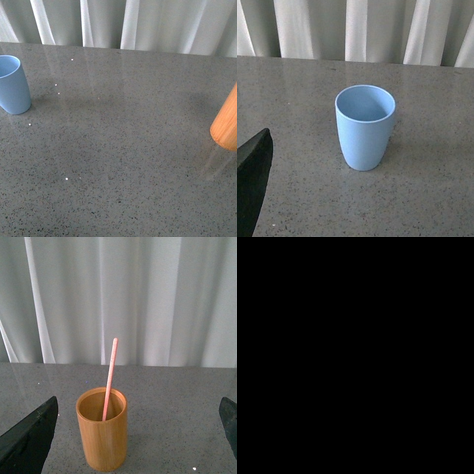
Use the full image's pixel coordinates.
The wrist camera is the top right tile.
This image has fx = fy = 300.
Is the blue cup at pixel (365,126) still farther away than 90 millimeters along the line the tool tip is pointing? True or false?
True.
